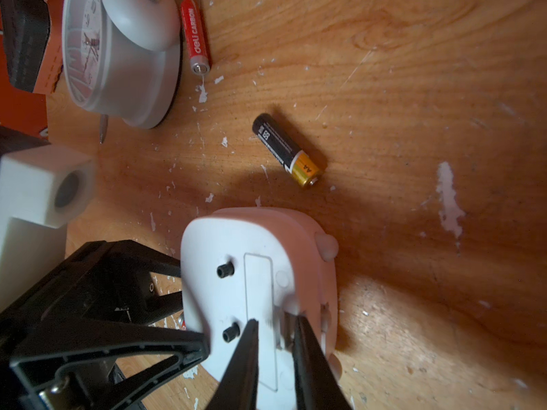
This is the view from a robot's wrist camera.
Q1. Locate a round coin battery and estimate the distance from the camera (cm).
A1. There isn't a round coin battery in this view.

Q2. Find the real distance, not the image one, between the rectangular battery cover at column 258, row 283 and point column 290, row 289. Report lengths in cm. Answer in a sentence.
A2. I get 1.7 cm.

Q3. Compared with point column 404, row 299, is the red battery farther from the camera? (Y/N)
A3. Y

Q4. Please estimate how far point column 490, row 134 lies from point column 246, row 351. Report lengths in cm. Answer in a sentence.
A4. My estimate is 11.3 cm.

Q5. Find a black-and-gold AA battery and give the pixel.
A5. column 286, row 150

